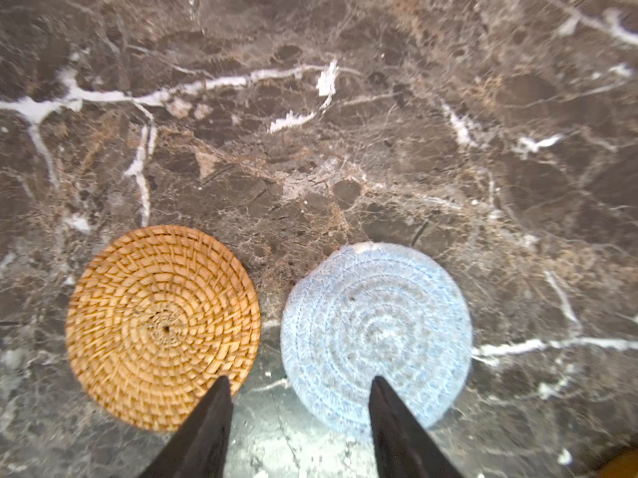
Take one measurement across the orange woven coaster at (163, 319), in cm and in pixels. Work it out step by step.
Actual size: about 10.7 cm
Edges: (77, 377), (245, 272)
Size in pixels = sqrt((245 - 77)^2 + (377 - 272)^2) = 198 px
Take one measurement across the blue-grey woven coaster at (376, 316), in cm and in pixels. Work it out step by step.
Actual size: about 10.8 cm
Edges: (282, 359), (469, 317)
Size in pixels = sqrt((469 - 282)^2 + (359 - 317)^2) = 192 px
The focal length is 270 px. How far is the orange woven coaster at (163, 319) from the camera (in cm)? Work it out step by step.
Depth = focal length * actual size / size in pixels = 270 * 10.7 / 198 = 14.6 cm
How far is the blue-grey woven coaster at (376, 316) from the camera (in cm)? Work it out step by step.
Depth = focal length * actual size / size in pixels = 270 * 10.8 / 192 = 15.2 cm
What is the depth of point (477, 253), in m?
0.160
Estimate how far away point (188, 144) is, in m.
0.159
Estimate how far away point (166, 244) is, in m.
0.151
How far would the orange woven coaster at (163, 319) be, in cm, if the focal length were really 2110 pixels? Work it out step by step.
Depth = focal length * actual size / size in pixels = 2110 * 10.7 / 198 = 114.0 cm
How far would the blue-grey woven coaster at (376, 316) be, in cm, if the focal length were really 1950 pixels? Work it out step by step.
Depth = focal length * actual size / size in pixels = 1950 * 10.8 / 192 = 109.7 cm
